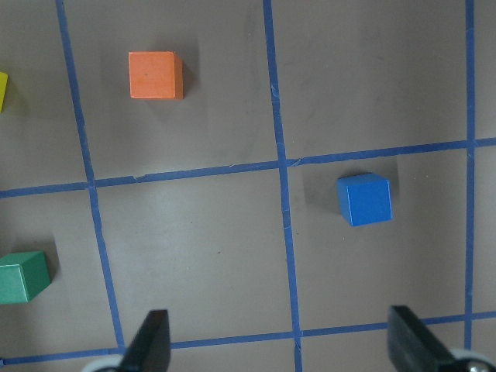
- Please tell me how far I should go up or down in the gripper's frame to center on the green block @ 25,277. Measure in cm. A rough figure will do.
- down 8 cm
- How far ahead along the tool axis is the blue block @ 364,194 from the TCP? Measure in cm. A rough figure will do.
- about 26 cm
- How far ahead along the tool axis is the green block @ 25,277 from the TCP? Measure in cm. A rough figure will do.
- about 27 cm
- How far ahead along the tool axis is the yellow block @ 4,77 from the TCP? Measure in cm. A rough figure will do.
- about 28 cm
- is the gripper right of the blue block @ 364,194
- no
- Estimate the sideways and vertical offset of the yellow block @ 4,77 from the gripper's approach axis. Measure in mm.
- left 305 mm, then up 157 mm
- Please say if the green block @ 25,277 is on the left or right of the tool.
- left
